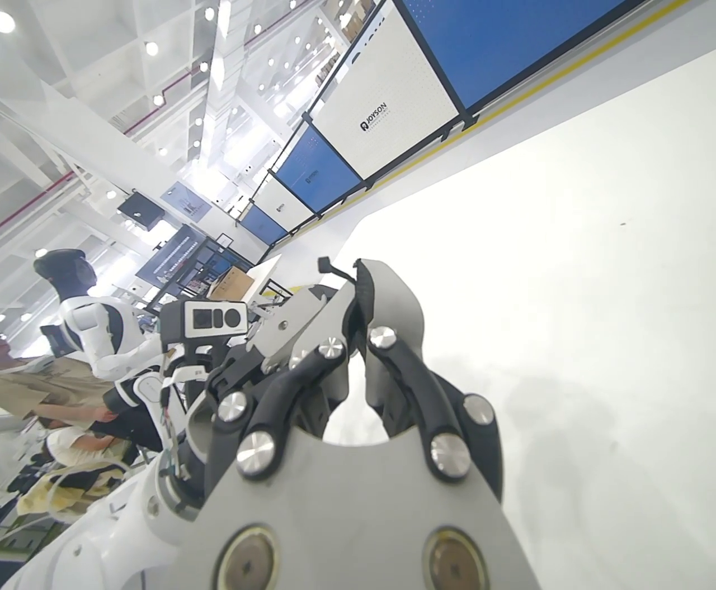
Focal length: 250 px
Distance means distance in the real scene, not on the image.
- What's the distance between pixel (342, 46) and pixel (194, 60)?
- 2.33 m
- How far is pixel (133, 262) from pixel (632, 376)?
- 5.71 m
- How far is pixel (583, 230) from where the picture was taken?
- 0.24 m
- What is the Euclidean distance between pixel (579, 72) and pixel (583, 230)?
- 2.09 m
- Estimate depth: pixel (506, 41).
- 1.67 m
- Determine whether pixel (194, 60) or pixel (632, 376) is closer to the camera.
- pixel (632, 376)
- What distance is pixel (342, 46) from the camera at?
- 4.26 m
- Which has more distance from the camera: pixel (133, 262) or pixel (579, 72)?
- pixel (133, 262)
